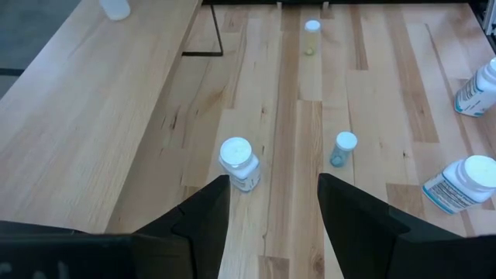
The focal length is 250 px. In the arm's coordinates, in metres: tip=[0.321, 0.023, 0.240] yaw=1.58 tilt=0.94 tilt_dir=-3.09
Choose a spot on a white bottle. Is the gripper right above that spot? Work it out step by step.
White bottle: at (462, 186)
Spot straight below the gripper: (272, 265)
Gap right in the picture ≈ 0.221 m
Gap up in the picture ≈ 0.070 m
Picture right, in the arm's axes = (cos(yaw), sin(yaw)) = (cos(1.58), sin(1.58)) = (-0.009, 1.000)
Picture up, in the arm's axes = (-sin(yaw), cos(yaw)) = (-1.000, -0.009)
Move = gap right · picture right + gap up · picture up = 0.221 · (-0.009, 1.000) + 0.070 · (-1.000, -0.009) = (-0.072, 0.220) m
New position = tip + move = (0.321, 0.023) + (-0.072, 0.220) = (0.249, 0.243) m
Distance to move = √((-0.072)² + 0.220²) = 0.231 m
Lined up (within 0.02 m)? 0.231 ≥ 0.02, so no
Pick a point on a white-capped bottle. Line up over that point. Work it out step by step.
White-capped bottle: at (238, 160)
Spot straight below the gripper: (272, 265)
Gap right in the picture ≈ -0.036 m
Gap up in the picture ≈ 0.105 m
Picture right, in the arm's axes = (cos(yaw), sin(yaw)) = (cos(1.58), sin(1.58)) = (-0.009, 1.000)
Picture up, in the arm's axes = (-sin(yaw), cos(yaw)) = (-1.000, -0.009)
Move = gap right · picture right + gap up · picture up = -0.036 · (-0.009, 1.000) + 0.105 · (-1.000, -0.009) = (-0.105, -0.037) m
New position = tip + move = (0.321, 0.023) + (-0.105, -0.037) = (0.216, -0.014) m
Distance to move = √((-0.105)² + (-0.037)²) = 0.111 m
Lined up to begin with (within 0.02 m)? 0.111 ≥ 0.02, so no
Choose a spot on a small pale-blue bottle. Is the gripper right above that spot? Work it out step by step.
Small pale-blue bottle: at (346, 140)
Spot straight below the gripper: (272, 265)
Gap right in the picture ≈ 0.103 m
Gap up in the picture ≈ 0.138 m
Picture right, in the arm's axes = (cos(yaw), sin(yaw)) = (cos(1.58), sin(1.58)) = (-0.009, 1.000)
Picture up, in the arm's axes = (-sin(yaw), cos(yaw)) = (-1.000, -0.009)
Move = gap right · picture right + gap up · picture up = 0.103 · (-0.009, 1.000) + 0.138 · (-1.000, -0.009) = (-0.139, 0.102) m
New position = tip + move = (0.321, 0.023) + (-0.139, 0.102) = (0.182, 0.125) m
Distance to move = √((-0.139)² + 0.102²) = 0.172 m
Lined up (within 0.02 m)? 0.172 ≥ 0.02, so no
